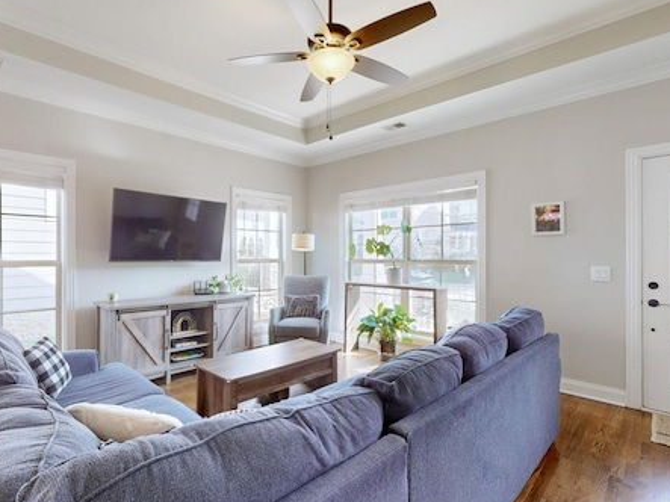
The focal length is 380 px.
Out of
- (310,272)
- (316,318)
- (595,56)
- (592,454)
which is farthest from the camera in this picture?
(310,272)

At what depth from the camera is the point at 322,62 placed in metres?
2.18

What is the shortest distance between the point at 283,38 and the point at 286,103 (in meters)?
1.17

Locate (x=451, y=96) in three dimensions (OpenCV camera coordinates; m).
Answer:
(1.04, -1.41, 3.60)

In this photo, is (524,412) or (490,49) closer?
(524,412)

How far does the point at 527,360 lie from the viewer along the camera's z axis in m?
2.01

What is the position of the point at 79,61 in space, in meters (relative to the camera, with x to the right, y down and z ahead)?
(-2.00, -1.48, 2.85)

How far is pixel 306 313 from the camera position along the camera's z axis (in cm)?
450

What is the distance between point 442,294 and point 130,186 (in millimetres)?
3371

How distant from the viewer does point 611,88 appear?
3.31 m

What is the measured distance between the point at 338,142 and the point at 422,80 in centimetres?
135

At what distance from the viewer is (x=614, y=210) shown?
331 cm

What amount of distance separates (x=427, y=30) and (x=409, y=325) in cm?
290

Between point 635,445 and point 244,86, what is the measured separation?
4149 millimetres

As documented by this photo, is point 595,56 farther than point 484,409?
Yes

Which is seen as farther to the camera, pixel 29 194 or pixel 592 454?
pixel 29 194

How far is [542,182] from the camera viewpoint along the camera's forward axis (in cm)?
366

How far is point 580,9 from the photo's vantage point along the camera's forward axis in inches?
110

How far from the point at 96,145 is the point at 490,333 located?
370 cm

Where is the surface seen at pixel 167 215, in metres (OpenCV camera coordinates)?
(-1.77, -0.37, 3.90)

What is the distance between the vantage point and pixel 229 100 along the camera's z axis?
3.92m

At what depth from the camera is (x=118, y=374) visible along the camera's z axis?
237 cm

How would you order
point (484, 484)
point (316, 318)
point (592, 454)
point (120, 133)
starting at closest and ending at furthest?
point (484, 484) → point (592, 454) → point (120, 133) → point (316, 318)
